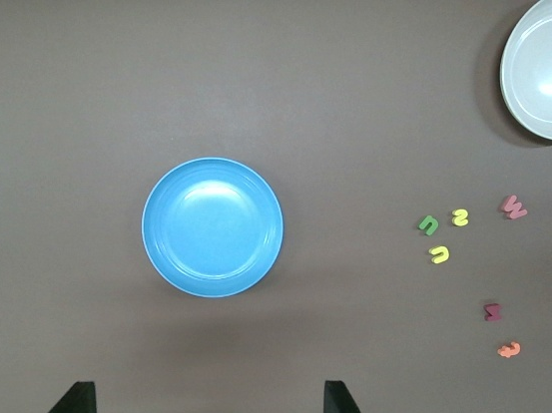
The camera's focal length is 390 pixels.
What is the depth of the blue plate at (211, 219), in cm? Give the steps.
Actual span ~ 19.6 cm
Edges: (142, 227), (282, 227)
Span in pixels = 282 - 142 = 140 px
Depth = focal length * actual span / span in pixels = 390 * 19.6 / 140 = 54.6 cm
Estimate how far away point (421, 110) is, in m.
0.543
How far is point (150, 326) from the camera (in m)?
0.583
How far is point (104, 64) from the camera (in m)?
0.529
